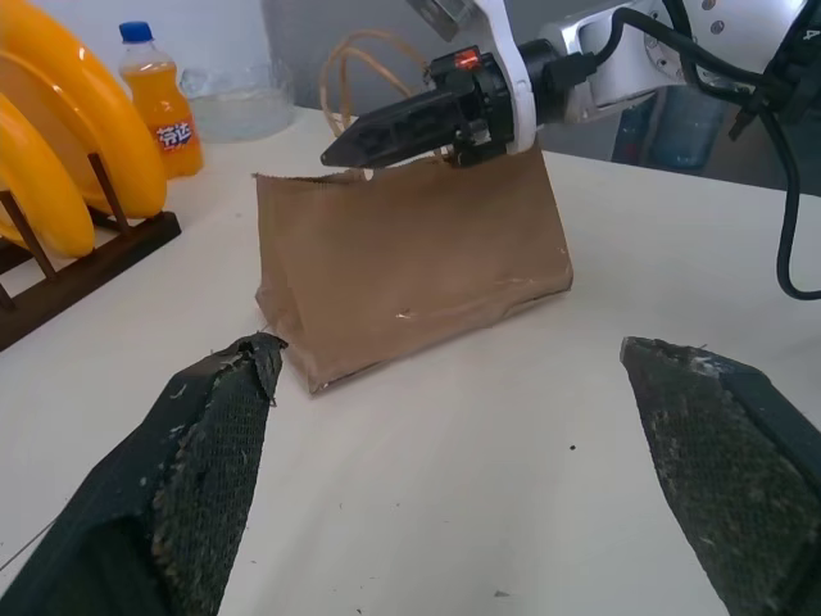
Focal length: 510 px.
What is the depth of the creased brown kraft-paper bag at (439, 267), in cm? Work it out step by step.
True size ≈ 20.4 cm
Endpoints: (261, 286), (567, 254)
Size in pixels = √((567 − 261)² + (286 − 254)²) = 308 px
Distance from the camera = focal length × true size / size in pixels = 510 × 20.4 / 308 = 33.8 cm
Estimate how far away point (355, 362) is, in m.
0.312
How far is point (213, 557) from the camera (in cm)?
7.0
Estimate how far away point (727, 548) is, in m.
0.071
